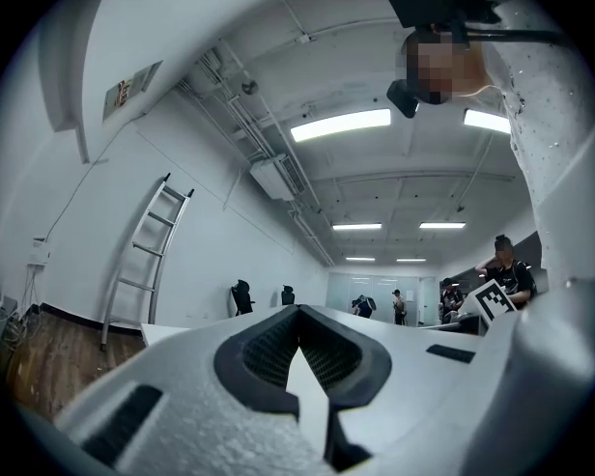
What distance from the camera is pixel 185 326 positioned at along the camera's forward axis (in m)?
1.587

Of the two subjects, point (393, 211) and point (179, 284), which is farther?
point (393, 211)

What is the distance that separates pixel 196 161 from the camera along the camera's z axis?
172.7 cm

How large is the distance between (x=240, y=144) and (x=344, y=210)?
339.7 centimetres

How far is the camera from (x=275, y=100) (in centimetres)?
158.6

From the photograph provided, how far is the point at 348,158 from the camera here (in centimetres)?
260.1

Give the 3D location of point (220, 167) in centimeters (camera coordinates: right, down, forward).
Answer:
(-128.4, -117.6, 212.3)

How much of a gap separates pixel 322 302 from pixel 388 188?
5.776 m

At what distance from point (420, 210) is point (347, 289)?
170.83 inches

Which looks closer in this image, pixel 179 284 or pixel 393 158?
pixel 179 284

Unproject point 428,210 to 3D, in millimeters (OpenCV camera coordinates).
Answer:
(3900, -815, 3442)

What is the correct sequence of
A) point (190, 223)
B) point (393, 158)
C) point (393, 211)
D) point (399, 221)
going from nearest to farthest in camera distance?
1. point (190, 223)
2. point (393, 158)
3. point (393, 211)
4. point (399, 221)

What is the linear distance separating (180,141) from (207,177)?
0.658m

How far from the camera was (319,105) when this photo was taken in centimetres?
165.0

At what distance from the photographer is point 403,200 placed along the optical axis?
3390mm

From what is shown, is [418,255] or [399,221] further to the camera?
[418,255]

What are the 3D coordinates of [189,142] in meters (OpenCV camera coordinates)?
(-1.543, -1.363, 1.567)

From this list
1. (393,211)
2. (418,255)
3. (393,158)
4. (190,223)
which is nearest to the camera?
(190,223)

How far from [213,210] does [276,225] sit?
1785mm

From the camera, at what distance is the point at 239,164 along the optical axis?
97.17 inches

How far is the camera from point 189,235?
174.6 centimetres

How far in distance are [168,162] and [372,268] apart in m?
7.442

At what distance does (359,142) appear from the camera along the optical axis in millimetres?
2219
